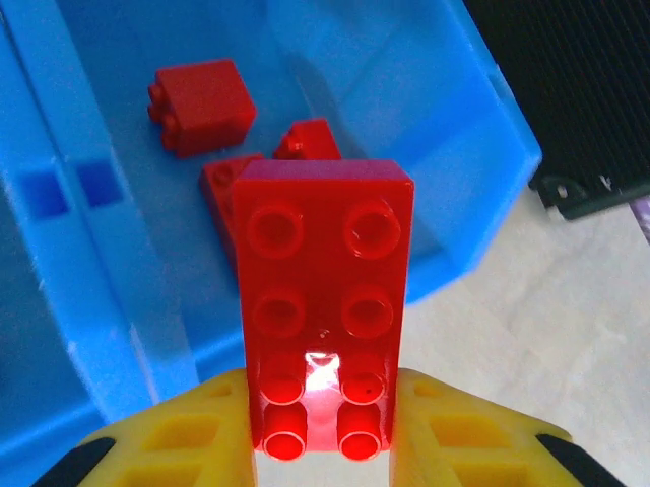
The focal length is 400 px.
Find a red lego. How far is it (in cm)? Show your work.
Pixel: (201, 106)
Edges: (151, 118), (249, 95)
Apparent size = √((249 − 151)² + (118 − 95)²) = 101 px
True size ≈ 5.0 cm
Depth = focal length × true size ÷ apparent size = 400 × 5.0 ÷ 101 = 19.8 cm
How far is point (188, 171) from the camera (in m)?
0.205
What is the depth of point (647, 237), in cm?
37.0
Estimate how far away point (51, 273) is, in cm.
7.6
